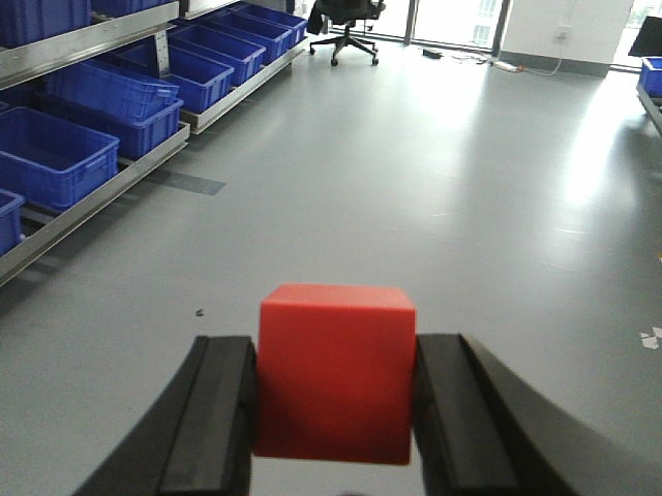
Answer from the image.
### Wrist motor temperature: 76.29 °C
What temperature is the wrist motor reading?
76.29 °C

### What depth does the camera see the point at column 488, row 398 at? Answer in a sentence.
The camera is 0.09 m from the point at column 488, row 398.

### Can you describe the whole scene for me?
A black gripper is holding a red block above a smooth grey floor in a bright indoor room. Metal shelves with blue plastic bins run along the left side. At the back there are large windows and a black office chair.

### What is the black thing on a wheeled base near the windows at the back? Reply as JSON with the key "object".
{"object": "office chair"}

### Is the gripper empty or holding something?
The gripper is holding something between its jaws.

